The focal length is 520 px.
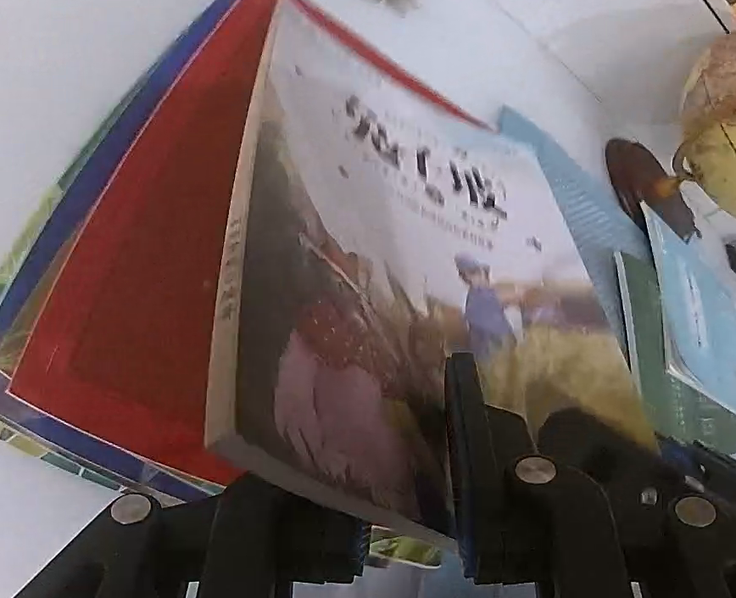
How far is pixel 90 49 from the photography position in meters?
0.193

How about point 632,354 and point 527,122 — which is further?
point 527,122

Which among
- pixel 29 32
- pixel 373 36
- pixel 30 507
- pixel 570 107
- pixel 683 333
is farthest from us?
pixel 570 107

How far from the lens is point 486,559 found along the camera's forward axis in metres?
0.073

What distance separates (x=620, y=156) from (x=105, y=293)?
0.466m

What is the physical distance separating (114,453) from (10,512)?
0.157 feet

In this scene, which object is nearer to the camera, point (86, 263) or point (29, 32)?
point (86, 263)

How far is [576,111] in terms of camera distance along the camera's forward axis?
0.453 m

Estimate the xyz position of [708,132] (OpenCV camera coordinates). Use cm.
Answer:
(27.5, -12.8, 34.1)

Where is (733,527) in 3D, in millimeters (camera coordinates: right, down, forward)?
(55, 38, 61)

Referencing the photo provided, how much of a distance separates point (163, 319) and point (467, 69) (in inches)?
12.25

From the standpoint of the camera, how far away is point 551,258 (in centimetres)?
22.4

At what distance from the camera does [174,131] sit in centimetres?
17.1

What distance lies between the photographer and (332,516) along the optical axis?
83mm

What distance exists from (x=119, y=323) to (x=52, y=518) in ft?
0.231

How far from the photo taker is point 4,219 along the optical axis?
0.508 ft

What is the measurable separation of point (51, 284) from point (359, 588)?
0.153 meters

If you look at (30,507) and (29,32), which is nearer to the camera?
(30,507)

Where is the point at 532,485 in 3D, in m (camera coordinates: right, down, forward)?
(0.025, 0.030, 0.077)

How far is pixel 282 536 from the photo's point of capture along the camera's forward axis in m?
0.076

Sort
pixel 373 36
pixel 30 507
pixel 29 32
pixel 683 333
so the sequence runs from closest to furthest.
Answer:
pixel 30 507 → pixel 29 32 → pixel 373 36 → pixel 683 333

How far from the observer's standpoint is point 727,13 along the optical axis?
365 mm

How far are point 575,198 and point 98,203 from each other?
0.327 meters
